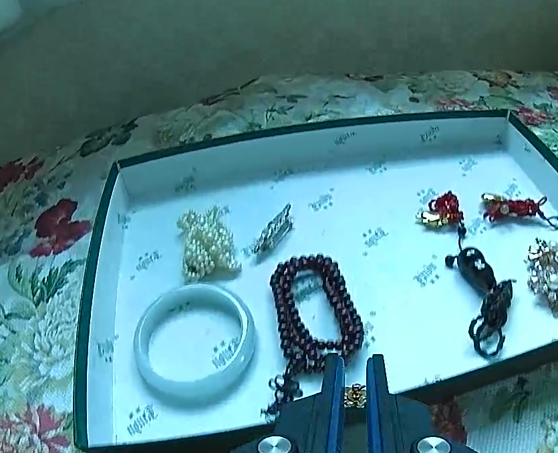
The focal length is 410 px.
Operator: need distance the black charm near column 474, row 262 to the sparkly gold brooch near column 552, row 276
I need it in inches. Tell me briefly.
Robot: approx 2.1 inches
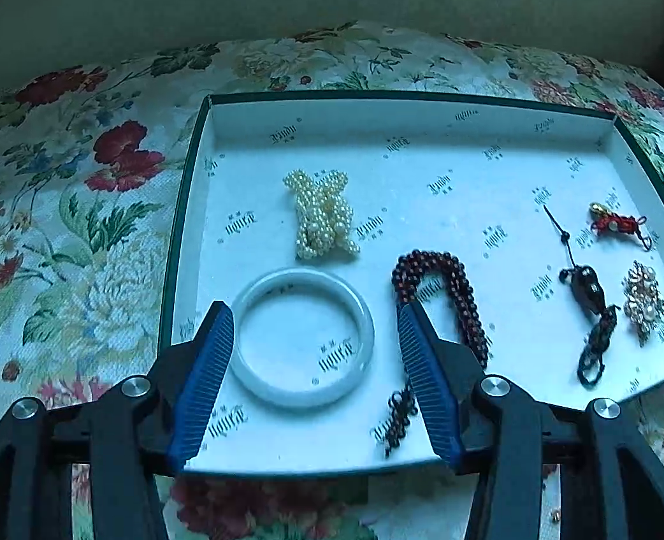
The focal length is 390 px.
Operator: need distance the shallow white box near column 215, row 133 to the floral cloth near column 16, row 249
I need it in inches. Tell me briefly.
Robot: approx 6.3 inches
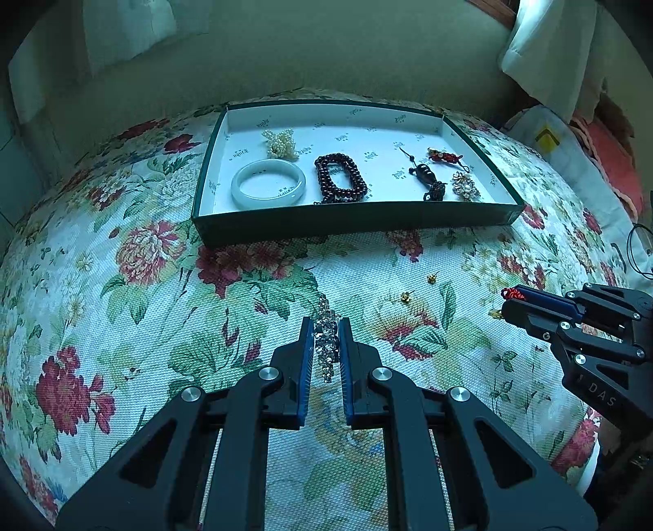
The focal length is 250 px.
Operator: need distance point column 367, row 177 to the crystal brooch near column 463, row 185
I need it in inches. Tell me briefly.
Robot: approx 4.5 inches
